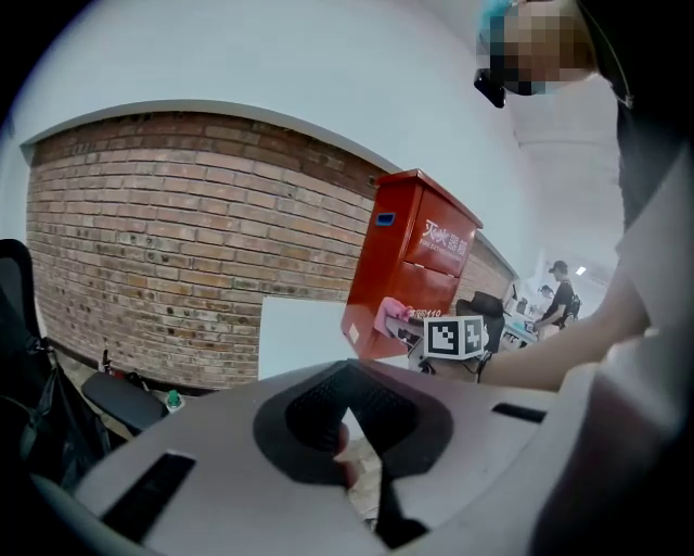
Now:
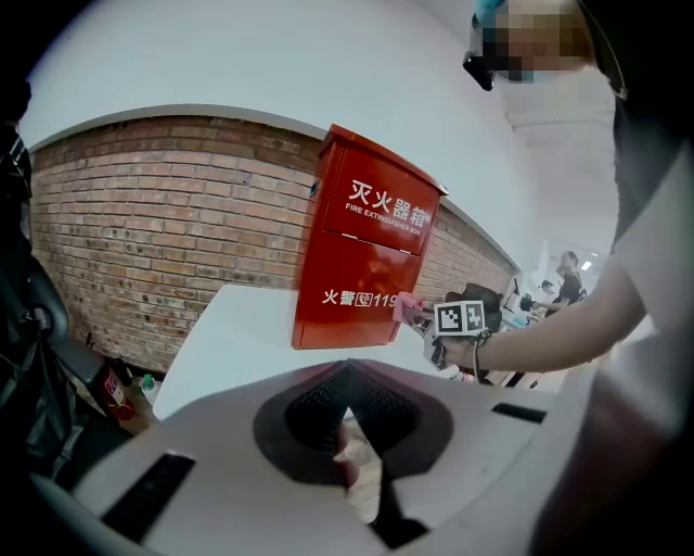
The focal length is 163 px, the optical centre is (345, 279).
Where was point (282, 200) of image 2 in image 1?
[326, 215]
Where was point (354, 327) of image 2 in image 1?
hidden
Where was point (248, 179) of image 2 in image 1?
[294, 193]
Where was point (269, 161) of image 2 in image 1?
[315, 176]
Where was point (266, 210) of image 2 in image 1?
[310, 224]
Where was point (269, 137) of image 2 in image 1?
[314, 151]
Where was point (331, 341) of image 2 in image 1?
[391, 351]
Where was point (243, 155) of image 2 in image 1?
[288, 167]
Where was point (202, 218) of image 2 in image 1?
[243, 229]
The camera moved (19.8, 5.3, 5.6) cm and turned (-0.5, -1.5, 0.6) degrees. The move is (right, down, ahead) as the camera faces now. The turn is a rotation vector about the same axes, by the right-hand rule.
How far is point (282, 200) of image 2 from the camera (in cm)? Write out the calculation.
Match in image 1: (326, 215)
Lens distortion: too large to triangulate
Depth ~ 63.2 cm
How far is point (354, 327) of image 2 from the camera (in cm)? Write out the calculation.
Match in image 1: hidden, so can't triangulate
Depth ~ 44.1 cm
